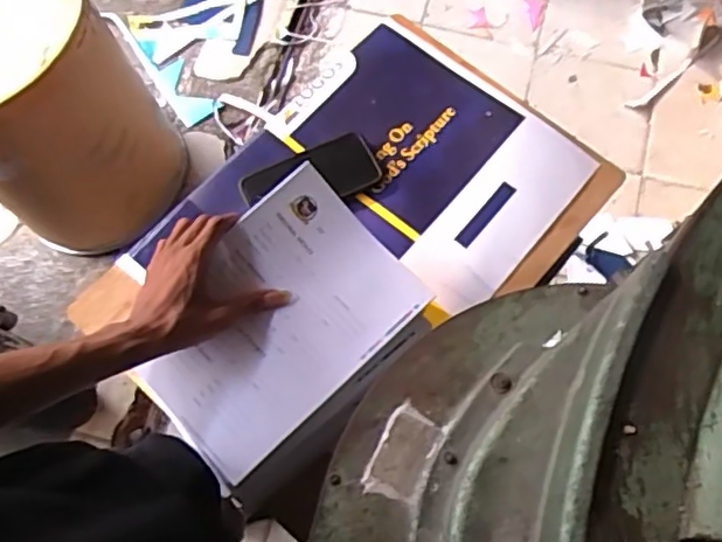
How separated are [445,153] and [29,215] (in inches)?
37.56

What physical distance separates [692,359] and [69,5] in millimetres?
1257

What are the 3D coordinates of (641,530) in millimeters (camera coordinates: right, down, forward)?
(190, 176, 469)

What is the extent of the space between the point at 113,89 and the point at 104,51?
70mm

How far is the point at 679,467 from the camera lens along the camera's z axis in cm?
48.7

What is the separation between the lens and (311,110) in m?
0.95

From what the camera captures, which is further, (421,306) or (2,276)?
(2,276)

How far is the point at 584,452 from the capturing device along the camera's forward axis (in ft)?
1.58

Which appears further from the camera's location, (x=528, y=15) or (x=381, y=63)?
(x=528, y=15)

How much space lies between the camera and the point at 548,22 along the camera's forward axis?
184.2 cm

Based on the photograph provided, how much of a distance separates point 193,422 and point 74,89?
2.872 ft

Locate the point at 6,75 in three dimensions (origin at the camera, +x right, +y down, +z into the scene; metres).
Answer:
(-0.698, -0.385, 1.361)

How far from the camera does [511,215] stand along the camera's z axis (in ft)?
2.92

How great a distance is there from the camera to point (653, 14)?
1831mm

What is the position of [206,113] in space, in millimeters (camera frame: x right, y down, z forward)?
(-397, -402, 1771)

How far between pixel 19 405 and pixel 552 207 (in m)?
0.65

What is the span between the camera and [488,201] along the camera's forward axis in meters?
0.89

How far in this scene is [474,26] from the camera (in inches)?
73.96

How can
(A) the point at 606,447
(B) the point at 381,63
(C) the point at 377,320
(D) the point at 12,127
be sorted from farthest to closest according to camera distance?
(D) the point at 12,127
(B) the point at 381,63
(C) the point at 377,320
(A) the point at 606,447

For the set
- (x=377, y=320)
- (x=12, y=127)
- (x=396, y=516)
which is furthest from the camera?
(x=12, y=127)

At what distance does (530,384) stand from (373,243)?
0.20 m

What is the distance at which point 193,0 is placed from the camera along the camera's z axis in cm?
193.1

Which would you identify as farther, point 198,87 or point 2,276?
point 198,87
